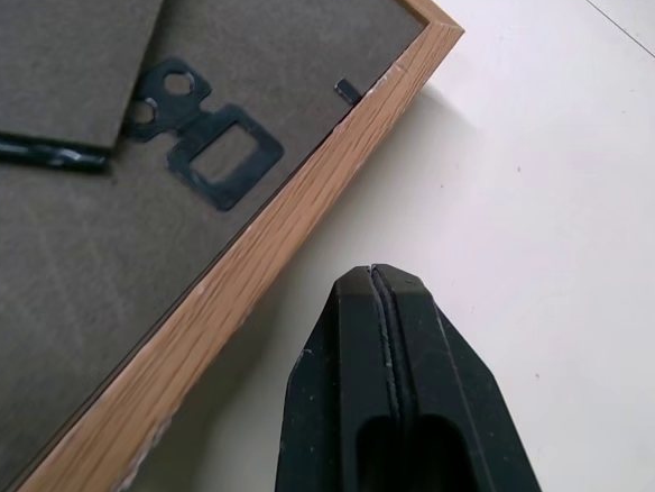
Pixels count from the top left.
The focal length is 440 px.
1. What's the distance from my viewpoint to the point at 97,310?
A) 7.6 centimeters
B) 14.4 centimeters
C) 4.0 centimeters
A
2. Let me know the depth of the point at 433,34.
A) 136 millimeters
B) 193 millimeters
A
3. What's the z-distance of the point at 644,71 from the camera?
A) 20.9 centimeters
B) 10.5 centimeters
A
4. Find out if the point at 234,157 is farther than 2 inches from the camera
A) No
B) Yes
B
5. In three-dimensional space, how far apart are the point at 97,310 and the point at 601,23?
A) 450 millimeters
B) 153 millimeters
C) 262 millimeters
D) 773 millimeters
C
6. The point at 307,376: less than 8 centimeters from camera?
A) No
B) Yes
B
